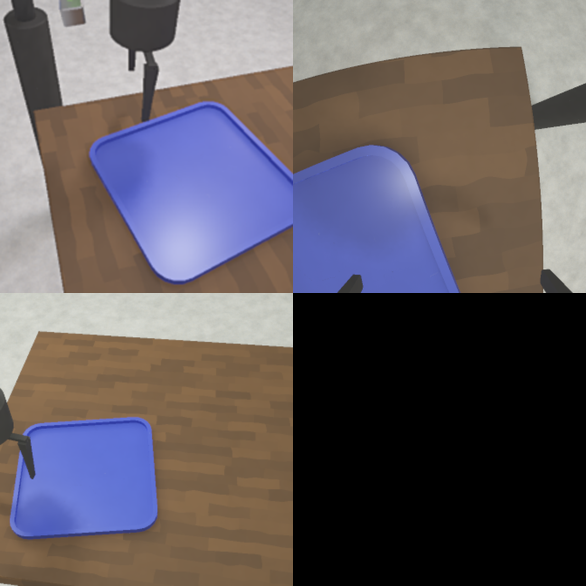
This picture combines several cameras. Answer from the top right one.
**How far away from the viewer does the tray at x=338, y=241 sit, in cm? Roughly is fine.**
That's 20 cm.

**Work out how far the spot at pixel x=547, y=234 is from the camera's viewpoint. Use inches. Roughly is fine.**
Estimated at 36 in.

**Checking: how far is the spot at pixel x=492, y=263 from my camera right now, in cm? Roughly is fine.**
About 20 cm from the camera.

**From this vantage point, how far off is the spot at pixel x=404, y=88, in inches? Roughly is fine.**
It's roughly 8 in from the lens.

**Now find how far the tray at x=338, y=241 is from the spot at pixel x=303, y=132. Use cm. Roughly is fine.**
Roughly 10 cm in a straight line.

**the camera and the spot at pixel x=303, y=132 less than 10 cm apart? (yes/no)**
No.

